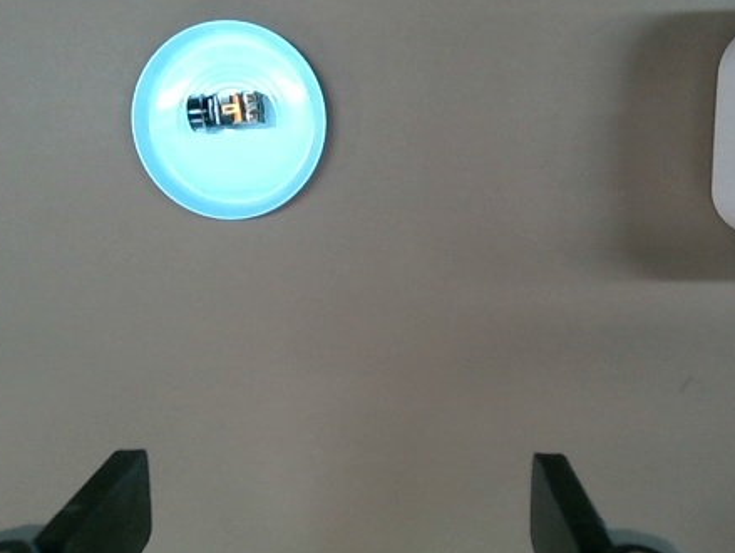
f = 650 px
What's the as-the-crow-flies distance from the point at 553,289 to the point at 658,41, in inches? ~10.0 inches
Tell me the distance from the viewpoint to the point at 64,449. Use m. That's 0.698 meters.
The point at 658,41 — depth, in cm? About 59.1 centimeters from the camera.
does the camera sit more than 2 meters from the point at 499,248 No
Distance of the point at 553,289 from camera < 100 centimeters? Yes
